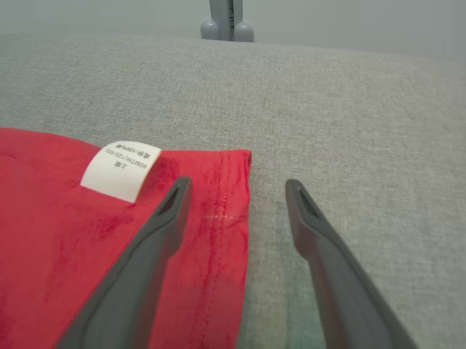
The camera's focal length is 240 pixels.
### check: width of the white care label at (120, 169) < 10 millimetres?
no

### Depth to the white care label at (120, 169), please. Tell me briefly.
107 millimetres, roughly.

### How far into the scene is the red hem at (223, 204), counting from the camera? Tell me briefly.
116 millimetres or so.

